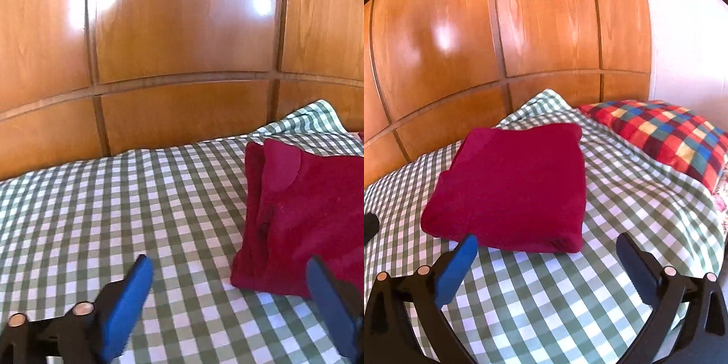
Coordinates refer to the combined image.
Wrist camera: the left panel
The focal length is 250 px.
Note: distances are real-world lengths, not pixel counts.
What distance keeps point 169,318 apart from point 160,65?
456 mm

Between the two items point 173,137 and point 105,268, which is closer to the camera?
point 105,268

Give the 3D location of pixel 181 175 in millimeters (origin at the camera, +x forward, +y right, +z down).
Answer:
(451, -1, -12)

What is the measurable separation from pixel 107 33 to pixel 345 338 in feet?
1.79

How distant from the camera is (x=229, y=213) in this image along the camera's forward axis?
0.36 m

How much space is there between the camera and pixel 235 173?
1.465ft

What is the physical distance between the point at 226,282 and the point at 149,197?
0.638ft

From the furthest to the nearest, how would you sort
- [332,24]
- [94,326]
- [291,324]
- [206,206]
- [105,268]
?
[332,24]
[206,206]
[105,268]
[291,324]
[94,326]

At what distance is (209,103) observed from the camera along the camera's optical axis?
21.83 inches

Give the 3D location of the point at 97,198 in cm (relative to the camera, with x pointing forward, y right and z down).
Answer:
(41.3, -14.4, 2.6)

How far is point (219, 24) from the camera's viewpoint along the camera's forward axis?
0.46 m

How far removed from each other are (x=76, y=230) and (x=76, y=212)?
0.140ft

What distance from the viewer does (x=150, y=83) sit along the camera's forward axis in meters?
0.50

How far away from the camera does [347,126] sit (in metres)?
0.67

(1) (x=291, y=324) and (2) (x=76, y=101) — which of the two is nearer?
(1) (x=291, y=324)

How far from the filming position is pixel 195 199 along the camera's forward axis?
0.39m

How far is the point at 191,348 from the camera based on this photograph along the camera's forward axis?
7.93 inches
